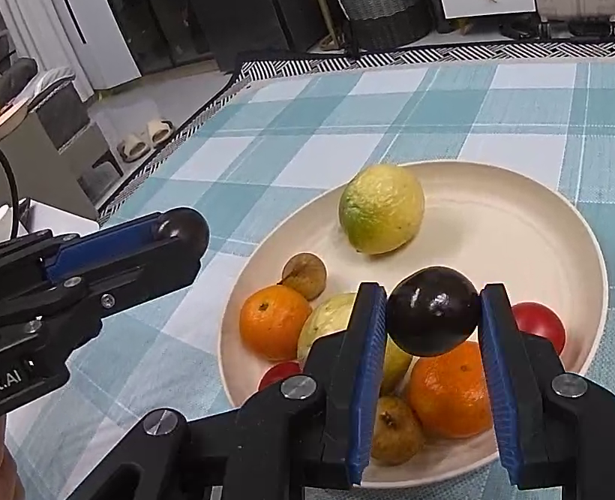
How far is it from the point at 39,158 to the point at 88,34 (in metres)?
2.224

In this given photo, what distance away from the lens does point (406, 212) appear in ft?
0.831

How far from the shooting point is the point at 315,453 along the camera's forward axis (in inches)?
2.91

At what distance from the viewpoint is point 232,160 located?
47.3 centimetres

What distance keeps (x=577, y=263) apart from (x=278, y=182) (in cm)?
26.8

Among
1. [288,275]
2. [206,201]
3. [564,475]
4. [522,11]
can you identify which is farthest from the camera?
[522,11]

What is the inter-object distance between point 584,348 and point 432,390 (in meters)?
0.068

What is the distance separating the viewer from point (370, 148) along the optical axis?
38.4cm

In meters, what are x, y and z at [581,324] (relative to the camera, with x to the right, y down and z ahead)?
(0.120, 0.038, 0.179)

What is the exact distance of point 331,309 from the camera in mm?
196

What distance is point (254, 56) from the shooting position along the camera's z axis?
82.23 inches

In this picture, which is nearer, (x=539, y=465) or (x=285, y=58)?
(x=539, y=465)

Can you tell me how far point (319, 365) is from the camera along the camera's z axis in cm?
9.6

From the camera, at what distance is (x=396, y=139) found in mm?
377

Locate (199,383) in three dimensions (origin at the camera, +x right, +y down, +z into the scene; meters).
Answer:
(-0.069, 0.081, 0.270)

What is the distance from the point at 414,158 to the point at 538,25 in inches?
57.20

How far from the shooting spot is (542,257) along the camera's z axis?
22.2 cm

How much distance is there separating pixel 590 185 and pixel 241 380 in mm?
238

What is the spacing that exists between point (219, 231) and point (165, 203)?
10.9cm

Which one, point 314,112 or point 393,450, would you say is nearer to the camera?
point 393,450

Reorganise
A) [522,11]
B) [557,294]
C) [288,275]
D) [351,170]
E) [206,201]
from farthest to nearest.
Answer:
[522,11], [206,201], [351,170], [288,275], [557,294]

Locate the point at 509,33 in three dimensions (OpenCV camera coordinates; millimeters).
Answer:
(720, -799, 1439)
